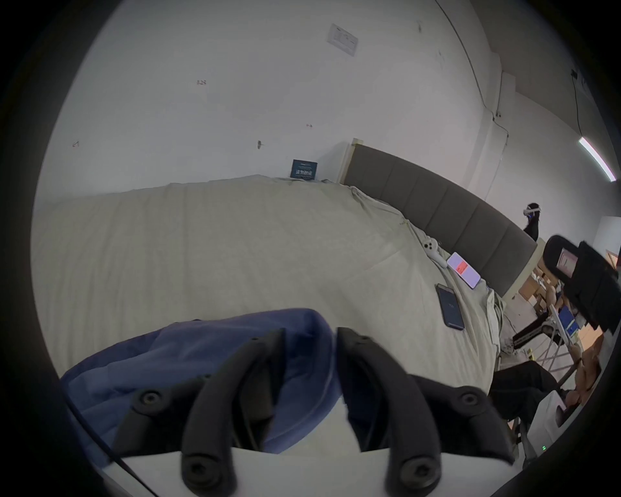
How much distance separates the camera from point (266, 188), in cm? 75.4 cm
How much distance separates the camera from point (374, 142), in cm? 121.0 cm
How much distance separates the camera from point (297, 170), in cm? 103.3 cm
